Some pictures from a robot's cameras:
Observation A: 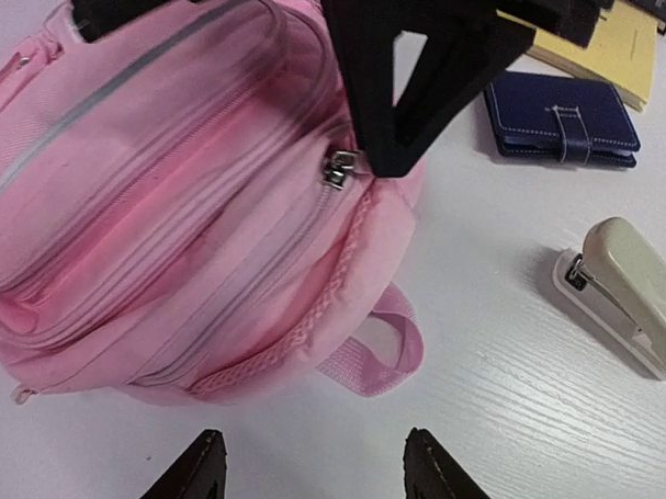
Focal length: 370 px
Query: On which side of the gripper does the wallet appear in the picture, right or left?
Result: Right.
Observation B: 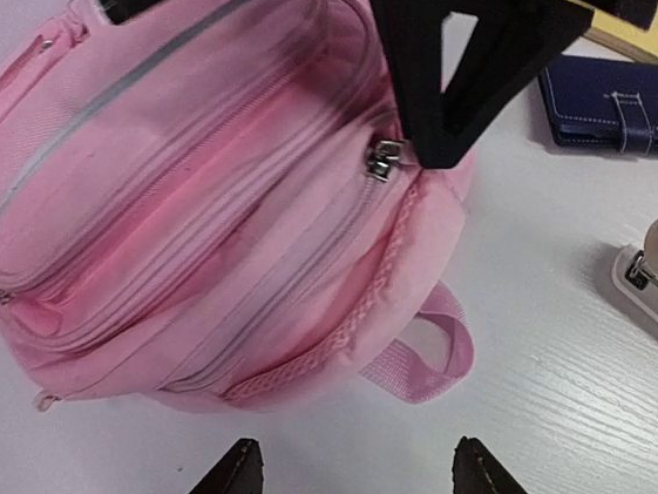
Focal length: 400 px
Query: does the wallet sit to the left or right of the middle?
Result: Right.
